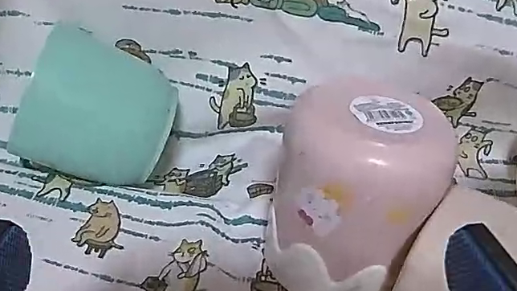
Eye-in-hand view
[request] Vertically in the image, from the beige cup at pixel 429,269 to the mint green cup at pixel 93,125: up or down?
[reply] Up.
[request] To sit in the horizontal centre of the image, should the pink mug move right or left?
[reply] Left.
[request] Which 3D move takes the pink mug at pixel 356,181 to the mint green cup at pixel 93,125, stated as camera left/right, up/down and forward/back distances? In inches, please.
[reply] Left 5.1 inches; up 0.6 inches; forward 3.3 inches.
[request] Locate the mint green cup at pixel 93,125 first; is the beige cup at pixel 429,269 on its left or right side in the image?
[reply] Right.
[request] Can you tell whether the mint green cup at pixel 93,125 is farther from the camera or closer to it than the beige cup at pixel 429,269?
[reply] Farther.
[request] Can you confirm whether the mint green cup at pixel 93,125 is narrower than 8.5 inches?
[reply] Yes.
